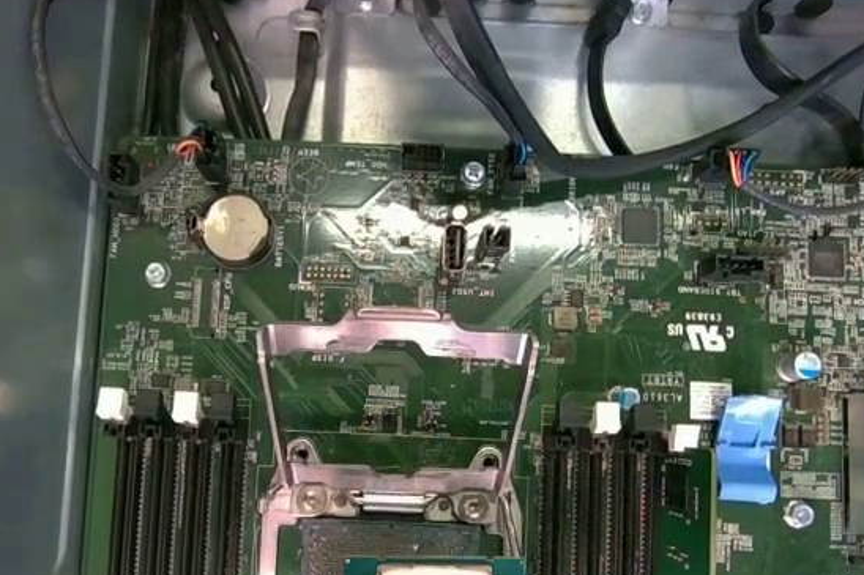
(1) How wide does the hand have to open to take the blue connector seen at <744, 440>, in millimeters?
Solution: 16 mm
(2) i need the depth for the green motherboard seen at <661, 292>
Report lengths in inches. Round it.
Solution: 7 in
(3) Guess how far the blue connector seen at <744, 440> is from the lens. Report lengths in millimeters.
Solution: 182 mm
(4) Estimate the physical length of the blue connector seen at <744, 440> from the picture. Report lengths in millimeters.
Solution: 30 mm
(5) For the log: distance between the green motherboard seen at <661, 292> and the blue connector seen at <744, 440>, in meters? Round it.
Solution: 0.05 m
